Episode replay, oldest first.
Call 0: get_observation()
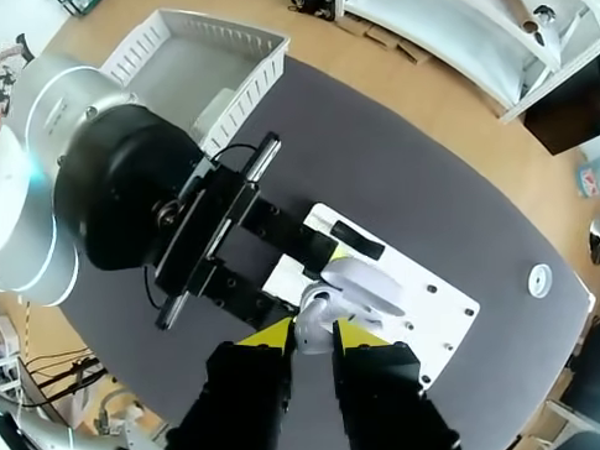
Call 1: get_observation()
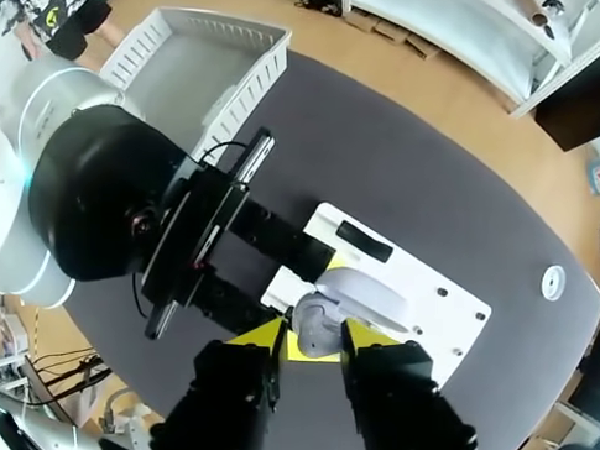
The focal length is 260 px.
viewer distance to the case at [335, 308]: 0.112m
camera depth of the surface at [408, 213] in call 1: 0.320m
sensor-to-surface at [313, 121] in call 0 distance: 0.360m
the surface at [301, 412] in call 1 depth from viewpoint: 0.312m
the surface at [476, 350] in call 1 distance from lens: 0.292m
